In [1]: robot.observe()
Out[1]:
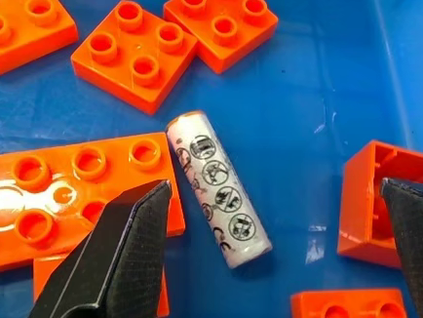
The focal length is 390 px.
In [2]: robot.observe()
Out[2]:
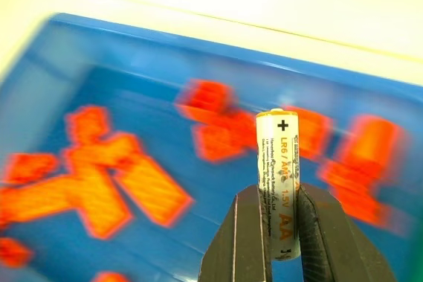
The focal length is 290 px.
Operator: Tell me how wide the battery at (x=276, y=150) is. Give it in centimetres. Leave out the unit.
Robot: 1.2
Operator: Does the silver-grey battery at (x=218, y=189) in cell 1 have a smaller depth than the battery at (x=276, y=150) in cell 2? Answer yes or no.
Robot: No.
